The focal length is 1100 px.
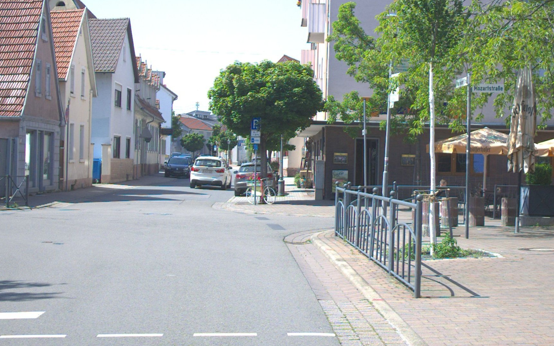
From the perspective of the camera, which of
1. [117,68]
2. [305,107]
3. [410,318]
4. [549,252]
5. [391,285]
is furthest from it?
[117,68]

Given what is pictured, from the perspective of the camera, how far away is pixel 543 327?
9170mm

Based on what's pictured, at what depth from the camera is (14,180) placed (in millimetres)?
36477

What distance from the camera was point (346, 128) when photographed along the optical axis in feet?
134

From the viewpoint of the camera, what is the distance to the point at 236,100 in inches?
1513

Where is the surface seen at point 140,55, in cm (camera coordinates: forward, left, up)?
(6394, 798, 681)

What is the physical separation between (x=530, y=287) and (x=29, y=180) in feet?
93.8

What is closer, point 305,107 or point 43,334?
point 43,334

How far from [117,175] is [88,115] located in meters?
8.92

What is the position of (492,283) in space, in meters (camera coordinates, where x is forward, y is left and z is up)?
(12.43, -2.43, -1.24)

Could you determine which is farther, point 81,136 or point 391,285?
point 81,136

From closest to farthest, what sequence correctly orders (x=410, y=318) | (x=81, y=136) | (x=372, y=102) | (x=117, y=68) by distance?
(x=410, y=318)
(x=372, y=102)
(x=81, y=136)
(x=117, y=68)

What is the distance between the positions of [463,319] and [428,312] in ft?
1.26

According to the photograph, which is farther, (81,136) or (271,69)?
(81,136)

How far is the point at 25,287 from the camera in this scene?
506 inches

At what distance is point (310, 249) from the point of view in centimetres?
1924

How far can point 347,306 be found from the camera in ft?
35.6

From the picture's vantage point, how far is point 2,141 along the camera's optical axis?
34019 mm

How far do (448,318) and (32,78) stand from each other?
30.9 m

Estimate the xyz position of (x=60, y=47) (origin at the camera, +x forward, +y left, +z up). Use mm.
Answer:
(42288, 8360, 4796)

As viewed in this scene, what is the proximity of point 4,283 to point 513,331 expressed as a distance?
6739 millimetres

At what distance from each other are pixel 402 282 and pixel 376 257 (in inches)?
96.8

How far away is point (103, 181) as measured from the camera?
52011 mm
